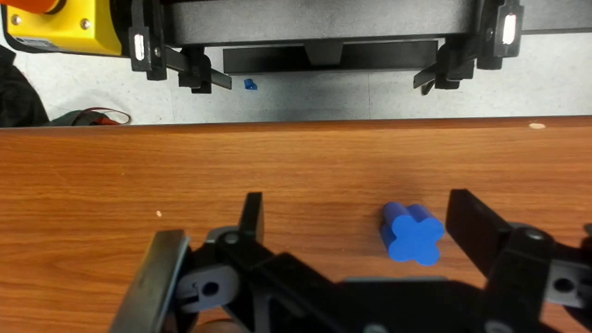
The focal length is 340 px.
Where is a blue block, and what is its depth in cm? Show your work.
Location: (412, 230)
Edge pixels: (380, 229), (441, 237)
Span in the image = sqrt((441 - 380)^2 + (237 - 229)^2) = 62 px
True span: about 4.9 cm
Distance from the camera = focal length * true span / span in the image = 340 * 4.9 / 62 = 26.9 cm
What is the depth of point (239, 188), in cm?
29.9
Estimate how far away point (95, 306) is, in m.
0.326
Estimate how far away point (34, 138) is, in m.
0.309
